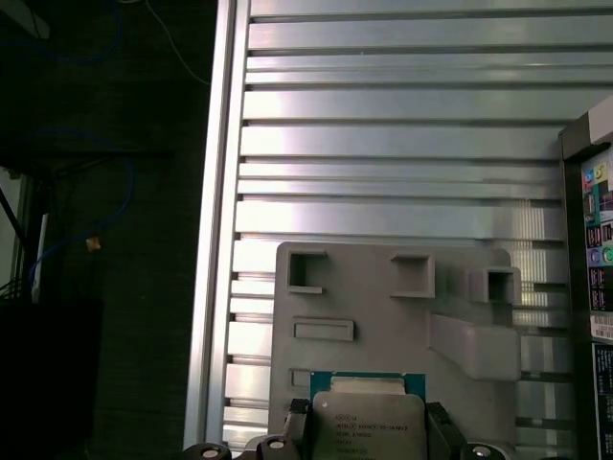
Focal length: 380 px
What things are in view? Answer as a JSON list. ["computer processor", "gripper fingers", "grey plate with raised shapes", "grooved metal table", "printed box", "cables", "dark floor"]
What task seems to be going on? A gripper seems to be picking up or placing a computer chip on a grey fixture.
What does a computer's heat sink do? Draws heat away from components
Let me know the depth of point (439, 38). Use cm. Roughly 38.0 centimetres
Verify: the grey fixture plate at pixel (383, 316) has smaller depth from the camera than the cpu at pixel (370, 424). No
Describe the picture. A gripper holds a computer processor over a grey plate with raised shapes, on a grooved metal table beside a dark floor, with a colourfully printed box at the right edge.
